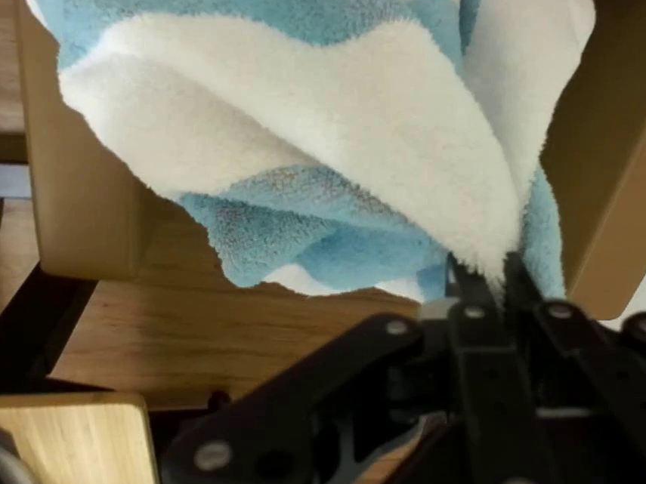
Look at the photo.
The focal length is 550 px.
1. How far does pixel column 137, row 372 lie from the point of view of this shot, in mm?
1608 millimeters
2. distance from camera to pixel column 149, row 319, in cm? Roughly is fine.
152 centimeters
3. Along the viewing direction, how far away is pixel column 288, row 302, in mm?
1522 millimeters
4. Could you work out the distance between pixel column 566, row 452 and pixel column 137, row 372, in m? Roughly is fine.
1.65 meters
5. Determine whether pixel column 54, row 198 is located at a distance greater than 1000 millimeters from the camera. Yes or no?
No
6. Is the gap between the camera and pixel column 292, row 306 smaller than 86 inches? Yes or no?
Yes
